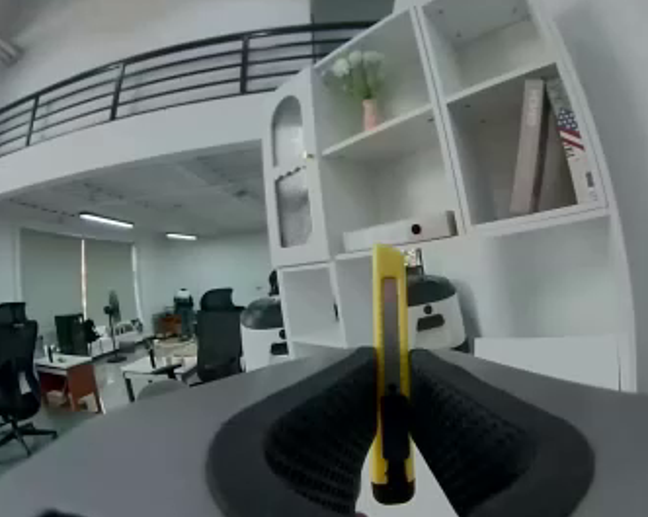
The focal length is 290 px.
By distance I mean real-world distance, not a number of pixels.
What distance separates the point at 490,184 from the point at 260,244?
5.821 meters

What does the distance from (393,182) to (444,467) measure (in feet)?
3.144

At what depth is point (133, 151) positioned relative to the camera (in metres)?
2.556

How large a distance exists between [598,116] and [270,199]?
1070 millimetres

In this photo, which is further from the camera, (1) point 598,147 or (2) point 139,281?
(2) point 139,281

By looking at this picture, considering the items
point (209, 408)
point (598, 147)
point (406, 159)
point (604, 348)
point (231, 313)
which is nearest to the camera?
point (209, 408)

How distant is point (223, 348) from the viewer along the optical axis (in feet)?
6.997

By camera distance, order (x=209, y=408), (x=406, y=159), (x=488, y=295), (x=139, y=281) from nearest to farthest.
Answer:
(x=209, y=408) < (x=406, y=159) < (x=488, y=295) < (x=139, y=281)

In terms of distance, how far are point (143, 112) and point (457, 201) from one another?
332.1 cm

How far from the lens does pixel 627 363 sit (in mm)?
376

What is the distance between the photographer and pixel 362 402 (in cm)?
10.5

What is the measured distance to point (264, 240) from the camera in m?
6.212

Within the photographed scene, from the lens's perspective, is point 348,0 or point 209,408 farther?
point 348,0

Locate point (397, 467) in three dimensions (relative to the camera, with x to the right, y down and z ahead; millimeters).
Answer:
(25, 83, 105)

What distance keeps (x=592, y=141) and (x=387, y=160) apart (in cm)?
66.2

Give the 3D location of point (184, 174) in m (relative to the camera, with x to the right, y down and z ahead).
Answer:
(-1.665, -0.927, 3.322)

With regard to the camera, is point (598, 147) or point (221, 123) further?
point (221, 123)

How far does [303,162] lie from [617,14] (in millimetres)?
990

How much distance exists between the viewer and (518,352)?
28.20 inches

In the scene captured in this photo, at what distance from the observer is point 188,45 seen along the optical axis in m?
2.652

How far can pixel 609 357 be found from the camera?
519mm

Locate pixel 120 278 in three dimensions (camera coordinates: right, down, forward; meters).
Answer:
(-4.423, 0.541, 6.098)

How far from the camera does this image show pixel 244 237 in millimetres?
6285
